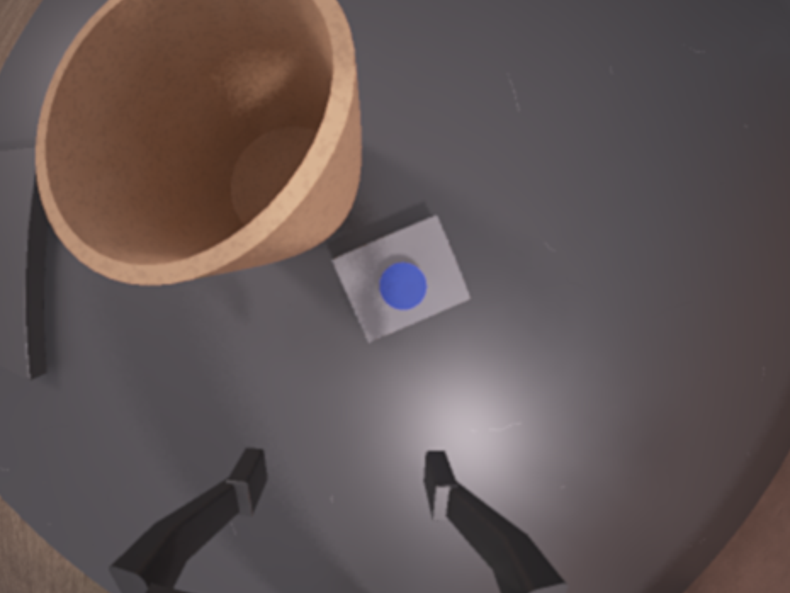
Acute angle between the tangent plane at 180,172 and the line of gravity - 3 degrees
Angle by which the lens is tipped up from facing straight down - 8 degrees
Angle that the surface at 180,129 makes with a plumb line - 2 degrees
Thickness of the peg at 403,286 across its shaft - 2.6 centimetres
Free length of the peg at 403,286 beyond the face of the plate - 0.8 centimetres
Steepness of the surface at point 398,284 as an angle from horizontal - 0 degrees
